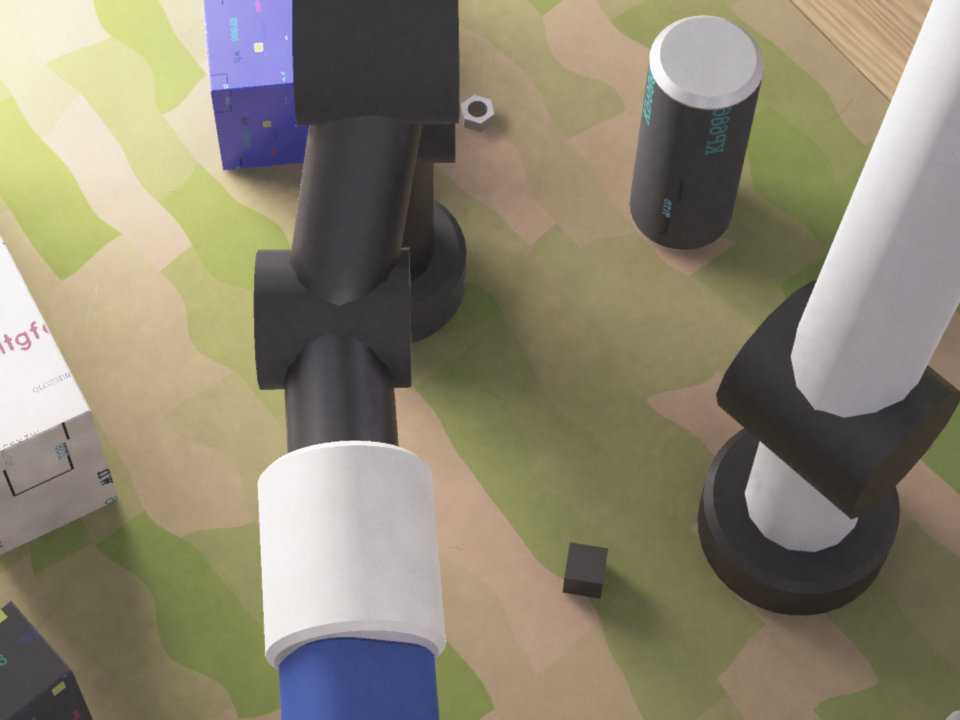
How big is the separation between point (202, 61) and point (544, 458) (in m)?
0.295

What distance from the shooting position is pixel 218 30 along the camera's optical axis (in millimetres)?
1097

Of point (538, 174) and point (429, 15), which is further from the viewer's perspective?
point (538, 174)

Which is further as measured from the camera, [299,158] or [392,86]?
[299,158]

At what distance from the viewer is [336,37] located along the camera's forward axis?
0.825 m

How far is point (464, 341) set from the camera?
43.17 inches

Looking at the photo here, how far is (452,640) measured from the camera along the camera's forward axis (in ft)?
3.351

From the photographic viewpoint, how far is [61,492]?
101.7 centimetres

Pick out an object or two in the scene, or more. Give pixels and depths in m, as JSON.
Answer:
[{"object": "nut", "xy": [477, 105], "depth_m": 1.159}, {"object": "block", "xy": [585, 570], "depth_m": 1.019}]

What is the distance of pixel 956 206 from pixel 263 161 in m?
0.458

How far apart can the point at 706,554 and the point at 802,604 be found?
52 mm

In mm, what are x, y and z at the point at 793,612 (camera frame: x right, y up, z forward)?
(146, -117, 1022)

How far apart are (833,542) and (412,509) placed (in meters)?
0.246

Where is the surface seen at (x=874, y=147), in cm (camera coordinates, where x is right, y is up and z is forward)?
(14.4, 7.8, 80.6)

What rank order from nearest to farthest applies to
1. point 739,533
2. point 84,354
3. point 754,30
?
point 739,533 → point 84,354 → point 754,30

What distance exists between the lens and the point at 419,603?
0.832m

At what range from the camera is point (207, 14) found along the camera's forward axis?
110.1 cm

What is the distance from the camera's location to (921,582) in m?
1.039
